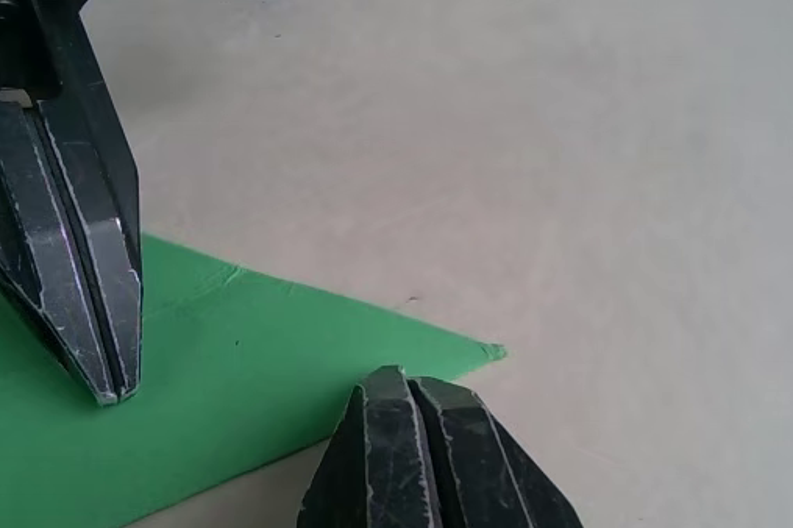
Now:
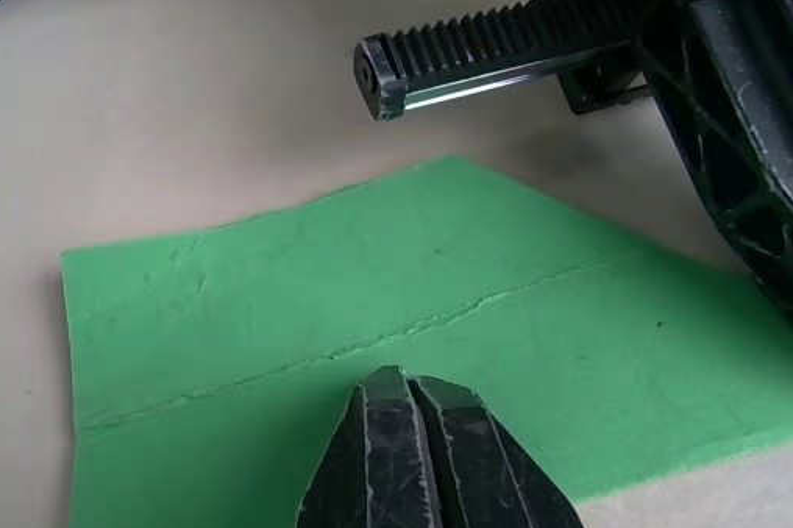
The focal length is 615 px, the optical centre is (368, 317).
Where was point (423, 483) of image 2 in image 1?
on the gripper
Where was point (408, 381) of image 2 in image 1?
on the gripper
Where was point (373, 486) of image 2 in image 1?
on the gripper
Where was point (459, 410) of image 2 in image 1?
on the gripper
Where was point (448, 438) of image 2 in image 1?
on the gripper
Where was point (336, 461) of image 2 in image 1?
on the gripper
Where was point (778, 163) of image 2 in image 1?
moved
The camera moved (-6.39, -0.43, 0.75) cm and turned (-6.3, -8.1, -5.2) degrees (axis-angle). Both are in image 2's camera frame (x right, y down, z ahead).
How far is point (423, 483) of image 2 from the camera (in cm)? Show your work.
Same point in image 1: it moves with the camera, so can't triangulate
Estimated depth ≈ 6.6 cm
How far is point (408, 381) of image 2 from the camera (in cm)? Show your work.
Same point in image 1: it moves with the camera, so can't triangulate
Estimated depth ≈ 8.6 cm
